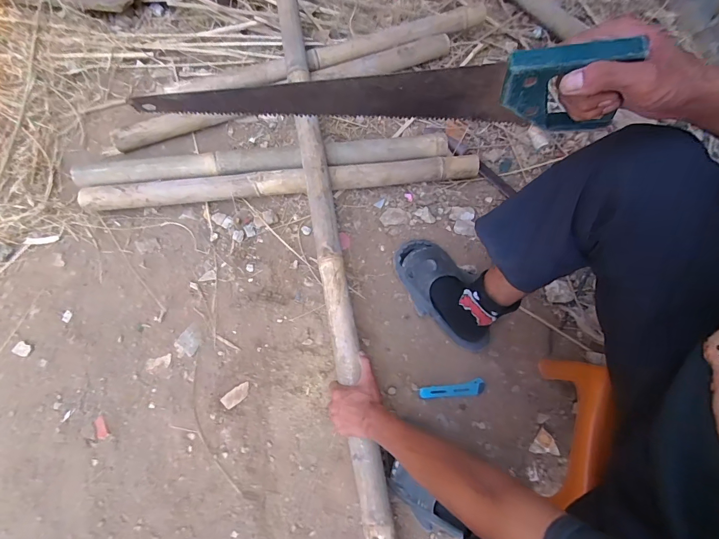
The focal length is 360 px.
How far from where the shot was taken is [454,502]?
0.38 metres

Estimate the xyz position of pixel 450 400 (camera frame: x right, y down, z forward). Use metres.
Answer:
(0.194, 0.280, 0.768)

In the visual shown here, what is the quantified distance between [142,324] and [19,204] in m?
0.44

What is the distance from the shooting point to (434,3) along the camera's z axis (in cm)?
116.0

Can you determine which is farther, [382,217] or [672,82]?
[382,217]

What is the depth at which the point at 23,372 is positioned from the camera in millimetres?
766

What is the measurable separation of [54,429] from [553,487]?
1.01m

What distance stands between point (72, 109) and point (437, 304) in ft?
3.61

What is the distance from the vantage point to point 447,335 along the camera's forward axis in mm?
815

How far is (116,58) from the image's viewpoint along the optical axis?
100.5cm

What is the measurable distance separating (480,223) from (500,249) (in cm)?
5.8

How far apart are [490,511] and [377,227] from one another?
25.85 inches

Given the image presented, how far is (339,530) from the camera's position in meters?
0.69

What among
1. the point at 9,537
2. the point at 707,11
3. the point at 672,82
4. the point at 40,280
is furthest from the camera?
the point at 707,11

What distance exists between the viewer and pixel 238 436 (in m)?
0.73

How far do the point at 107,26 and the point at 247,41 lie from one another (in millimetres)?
396

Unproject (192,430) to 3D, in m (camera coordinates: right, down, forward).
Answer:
(-0.342, 0.331, 0.735)

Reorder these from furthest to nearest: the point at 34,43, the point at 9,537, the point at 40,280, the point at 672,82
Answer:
the point at 34,43 → the point at 40,280 → the point at 9,537 → the point at 672,82

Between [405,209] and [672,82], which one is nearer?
[672,82]

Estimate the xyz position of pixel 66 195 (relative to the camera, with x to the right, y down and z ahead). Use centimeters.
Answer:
(-72.9, -18.3, 89.3)

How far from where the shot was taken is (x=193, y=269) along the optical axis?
85.2 cm

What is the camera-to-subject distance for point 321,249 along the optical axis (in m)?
0.77

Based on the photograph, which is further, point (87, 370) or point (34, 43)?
point (34, 43)
